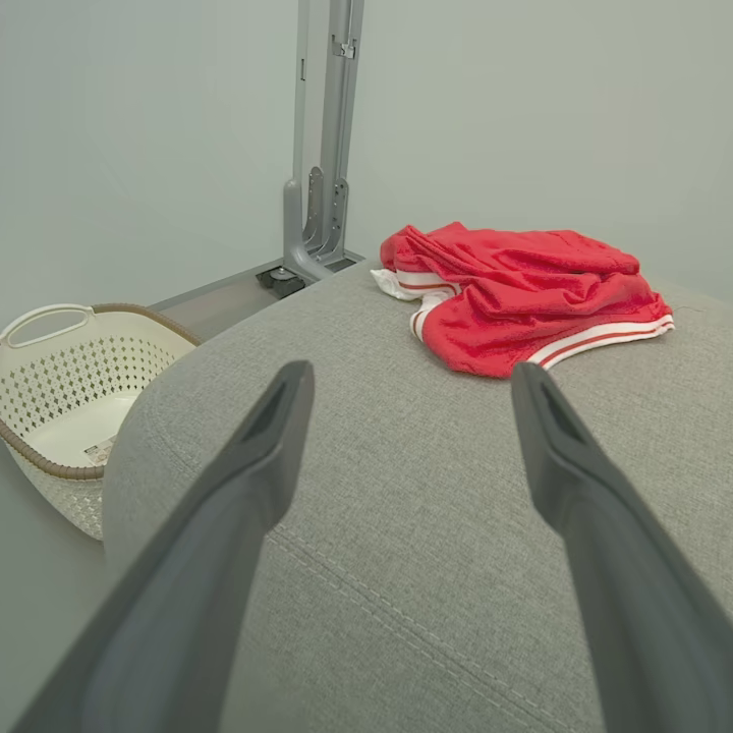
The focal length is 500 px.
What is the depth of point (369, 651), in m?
0.21
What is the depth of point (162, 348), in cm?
66.5
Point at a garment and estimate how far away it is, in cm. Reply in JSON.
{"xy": [534, 296], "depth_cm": 32.5}
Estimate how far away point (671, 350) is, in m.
0.37
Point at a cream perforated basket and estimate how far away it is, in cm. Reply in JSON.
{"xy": [55, 385], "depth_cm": 61.7}
